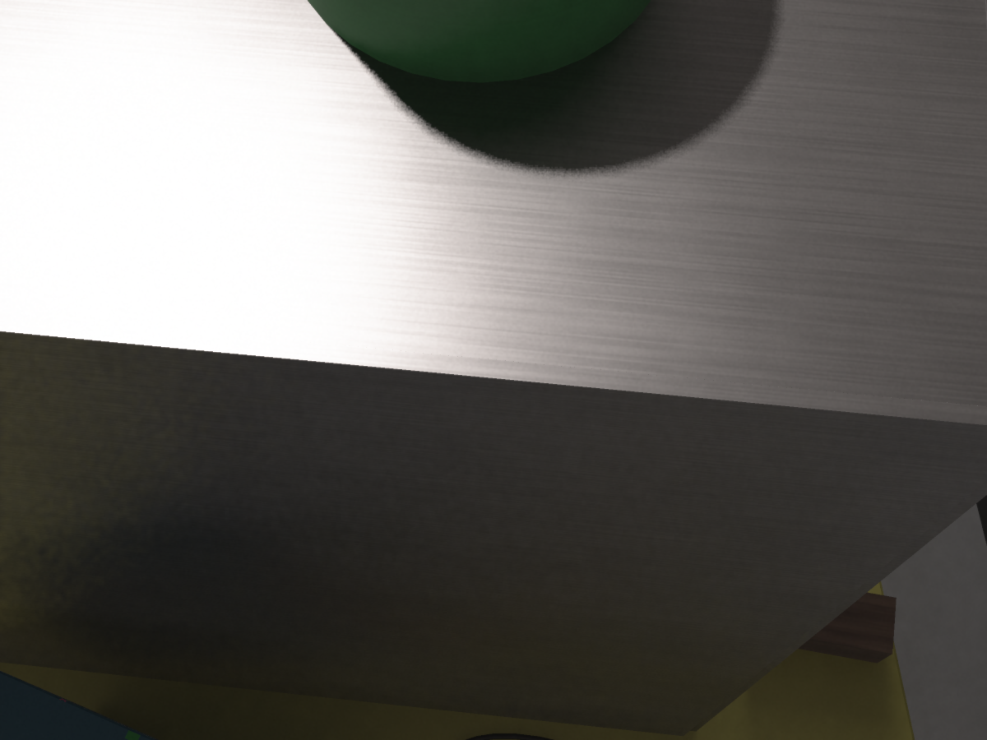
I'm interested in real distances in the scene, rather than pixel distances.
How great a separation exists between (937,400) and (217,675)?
55.2 centimetres

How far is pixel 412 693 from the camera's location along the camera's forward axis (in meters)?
0.702

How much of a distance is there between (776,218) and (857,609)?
52.9 cm

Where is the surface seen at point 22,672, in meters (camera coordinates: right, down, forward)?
(-0.285, 0.183, 0.766)

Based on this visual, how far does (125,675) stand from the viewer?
2.501ft

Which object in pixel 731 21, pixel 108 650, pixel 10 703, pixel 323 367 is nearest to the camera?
pixel 323 367

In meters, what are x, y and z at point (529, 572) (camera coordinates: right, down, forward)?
(0.011, 0.065, 0.406)

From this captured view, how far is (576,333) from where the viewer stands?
25.8cm

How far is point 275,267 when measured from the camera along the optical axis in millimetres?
264

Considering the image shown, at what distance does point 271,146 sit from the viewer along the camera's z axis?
275mm

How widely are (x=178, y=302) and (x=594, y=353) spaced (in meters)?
0.086

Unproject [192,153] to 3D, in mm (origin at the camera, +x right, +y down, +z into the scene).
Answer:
(-65, -47, 275)

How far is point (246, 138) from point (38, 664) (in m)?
0.577

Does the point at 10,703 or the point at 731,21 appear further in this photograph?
the point at 10,703

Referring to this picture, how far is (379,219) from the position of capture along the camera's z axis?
268 mm

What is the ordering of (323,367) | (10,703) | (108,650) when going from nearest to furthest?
(323,367)
(10,703)
(108,650)

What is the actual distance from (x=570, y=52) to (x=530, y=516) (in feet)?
0.422

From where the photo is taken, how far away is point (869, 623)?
740 millimetres

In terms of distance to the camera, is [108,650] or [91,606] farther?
[108,650]

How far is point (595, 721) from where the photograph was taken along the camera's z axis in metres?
0.730

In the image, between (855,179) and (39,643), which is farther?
(39,643)

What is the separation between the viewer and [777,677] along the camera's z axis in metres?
0.761

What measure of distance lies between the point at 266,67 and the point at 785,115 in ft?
0.378
